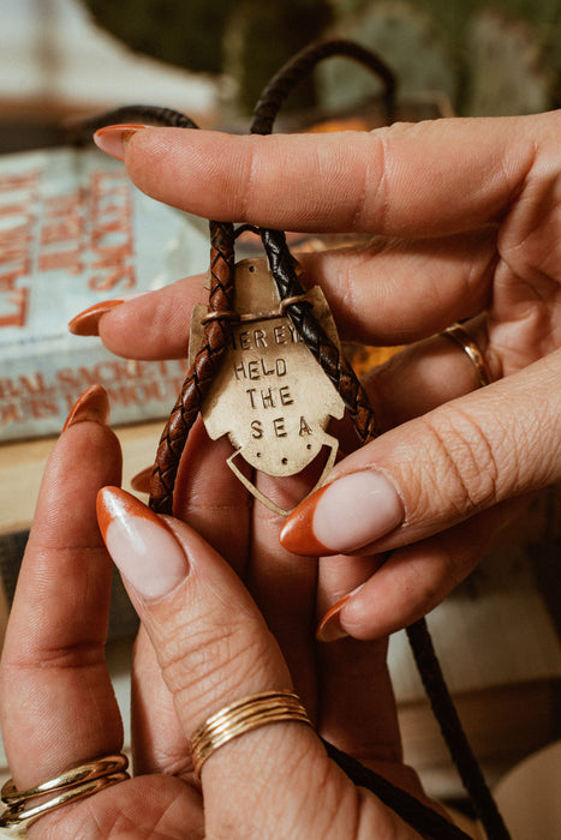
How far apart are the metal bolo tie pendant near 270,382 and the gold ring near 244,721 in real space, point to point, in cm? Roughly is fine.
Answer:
6 centimeters
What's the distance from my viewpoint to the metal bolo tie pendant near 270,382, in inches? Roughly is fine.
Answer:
8 inches
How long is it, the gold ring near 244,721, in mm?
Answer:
20 millimeters
